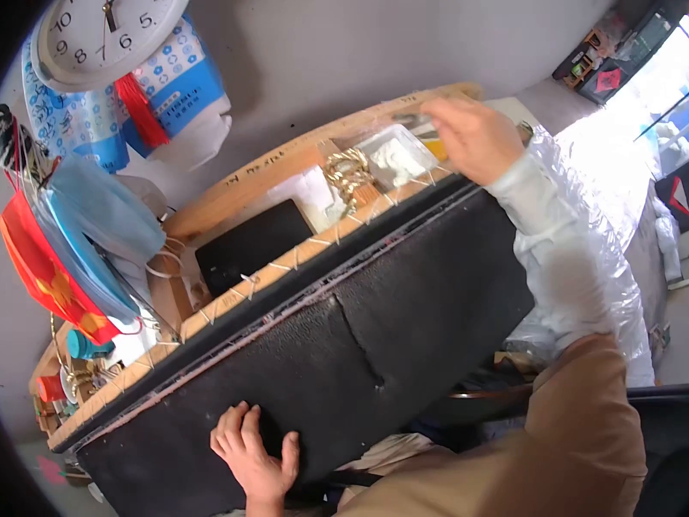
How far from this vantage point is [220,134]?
0.282 metres

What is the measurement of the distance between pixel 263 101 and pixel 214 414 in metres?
0.507

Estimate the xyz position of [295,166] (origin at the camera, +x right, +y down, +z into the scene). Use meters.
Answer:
(-0.069, -0.124, 0.340)

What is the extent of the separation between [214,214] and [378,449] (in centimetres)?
51.2

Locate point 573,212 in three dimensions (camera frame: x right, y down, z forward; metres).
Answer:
(0.237, -0.048, 0.195)

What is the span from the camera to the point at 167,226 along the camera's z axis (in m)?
0.296

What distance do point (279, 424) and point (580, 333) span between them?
1.286 feet

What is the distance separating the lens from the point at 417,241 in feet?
1.202

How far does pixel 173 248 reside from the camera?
309mm

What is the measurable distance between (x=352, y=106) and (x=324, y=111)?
73 mm

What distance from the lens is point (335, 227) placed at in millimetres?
277

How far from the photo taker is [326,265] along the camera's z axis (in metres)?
0.273

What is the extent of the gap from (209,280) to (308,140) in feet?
0.759

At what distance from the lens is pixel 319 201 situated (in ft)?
1.230

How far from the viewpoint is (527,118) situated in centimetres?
64.3

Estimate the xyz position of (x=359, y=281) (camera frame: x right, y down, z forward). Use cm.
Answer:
(1.9, 3.0, 34.5)

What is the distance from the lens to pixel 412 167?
0.391 meters

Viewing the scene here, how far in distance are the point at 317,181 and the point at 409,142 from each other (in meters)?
0.155
